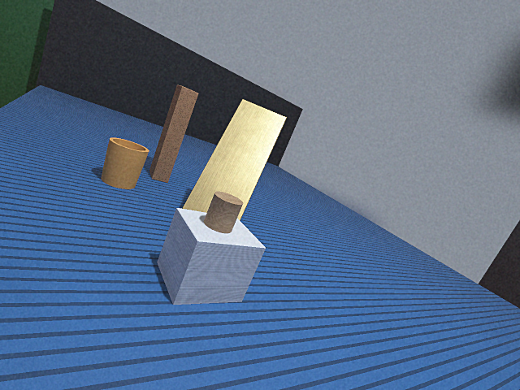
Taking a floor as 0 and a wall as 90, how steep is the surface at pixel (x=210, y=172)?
roughly 55 degrees
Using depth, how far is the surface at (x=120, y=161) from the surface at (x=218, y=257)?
roughly 26.7 centimetres
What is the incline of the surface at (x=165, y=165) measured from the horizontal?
roughly 90 degrees
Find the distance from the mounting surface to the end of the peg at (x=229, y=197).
roughly 3.1 centimetres
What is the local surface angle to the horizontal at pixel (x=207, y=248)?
roughly 90 degrees
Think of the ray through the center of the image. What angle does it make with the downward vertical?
roughly 78 degrees
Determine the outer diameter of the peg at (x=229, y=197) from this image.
roughly 2.9 centimetres
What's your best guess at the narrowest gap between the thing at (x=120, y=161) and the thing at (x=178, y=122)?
roughly 5.7 centimetres
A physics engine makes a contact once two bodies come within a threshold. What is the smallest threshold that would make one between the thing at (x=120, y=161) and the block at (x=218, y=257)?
roughly 19.5 centimetres
